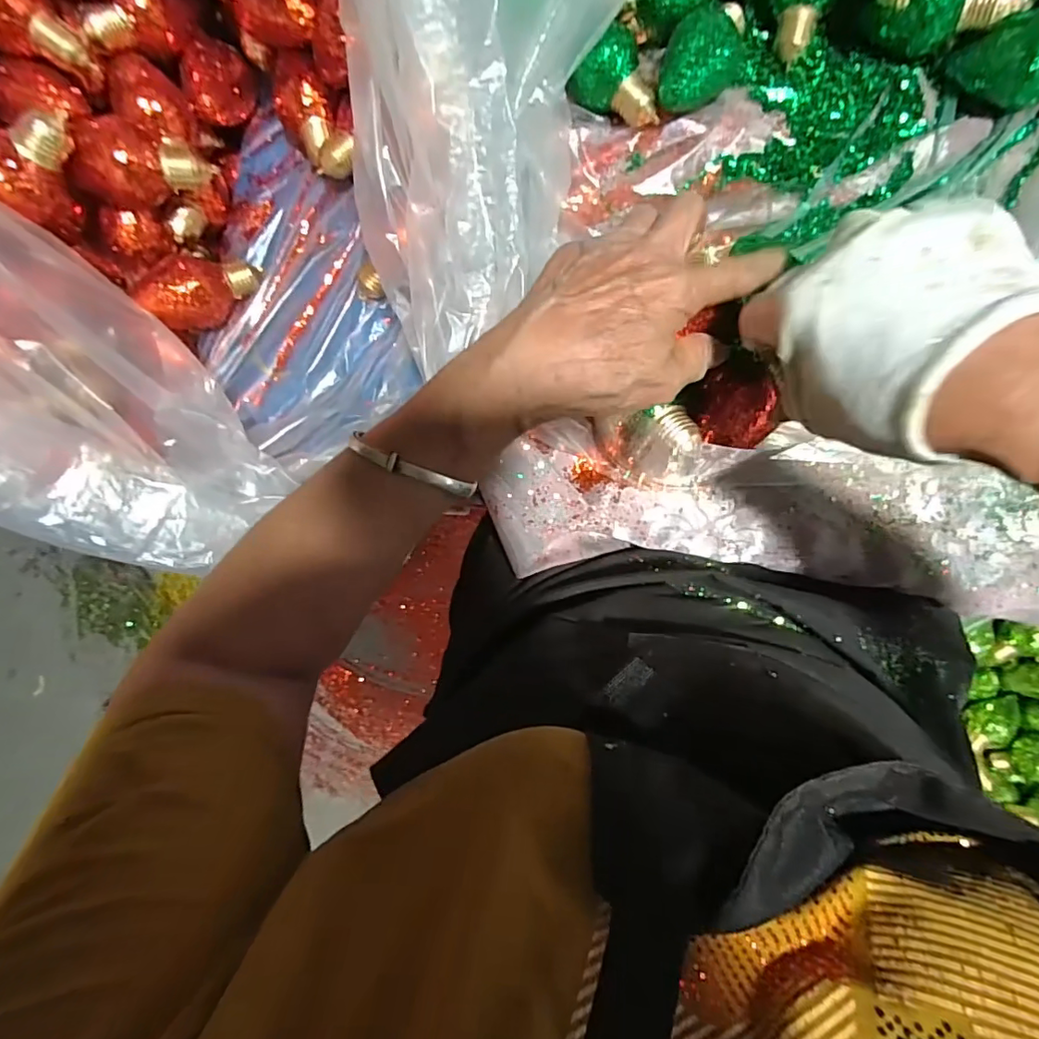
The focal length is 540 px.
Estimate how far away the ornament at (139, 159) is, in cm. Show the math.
Edge pixels: (74, 123), (209, 182)
Real size ≈ 10.2 cm
Size in pixels = √((209 - 74)² + (182 - 123)²) = 147 px
Distance = focal length × real size / size in pixels = 540 × 10.2 / 147 = 37.5 cm
